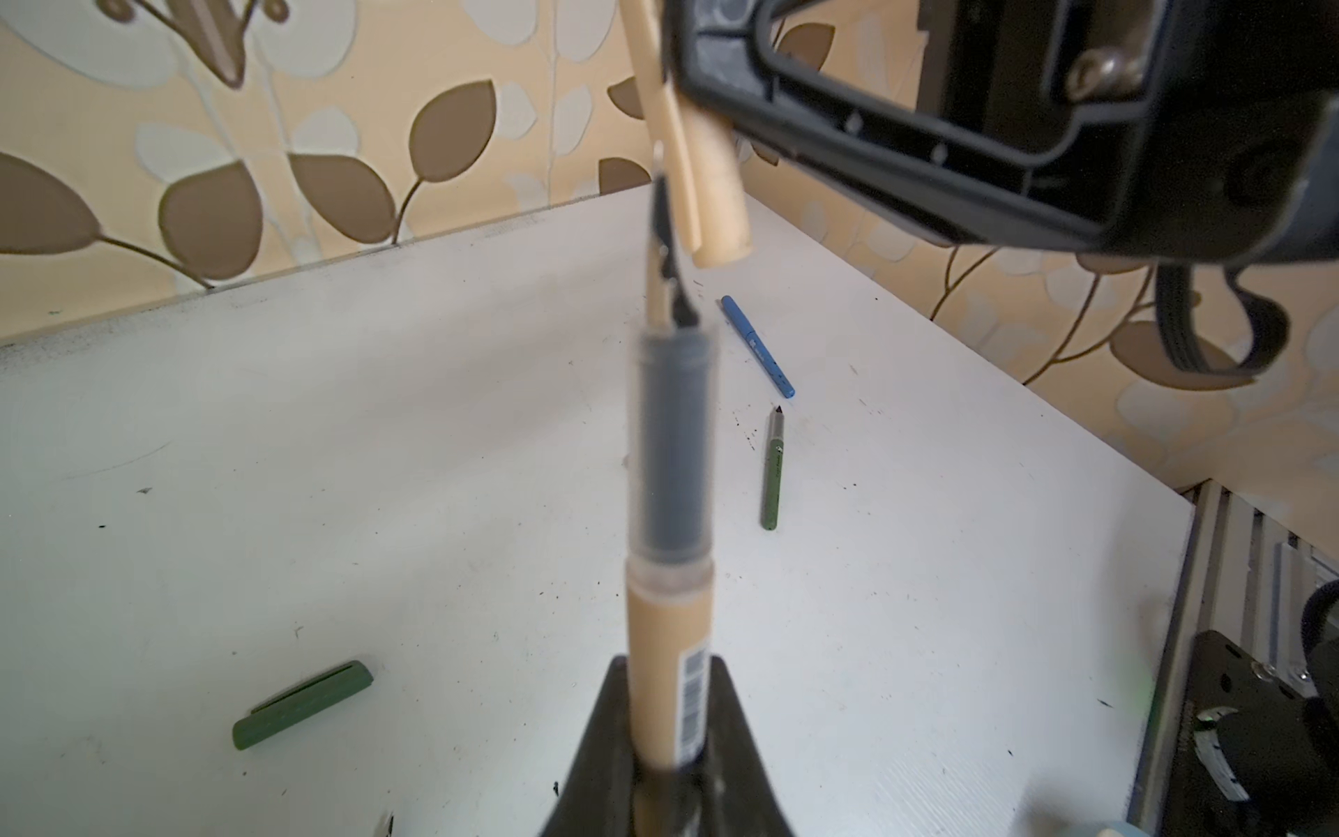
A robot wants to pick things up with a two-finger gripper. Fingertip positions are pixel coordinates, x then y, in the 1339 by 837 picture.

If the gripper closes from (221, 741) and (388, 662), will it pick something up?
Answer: Yes

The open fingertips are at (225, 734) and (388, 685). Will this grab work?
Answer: Yes

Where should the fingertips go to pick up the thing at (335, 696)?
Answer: [[305, 659], [315, 741]]

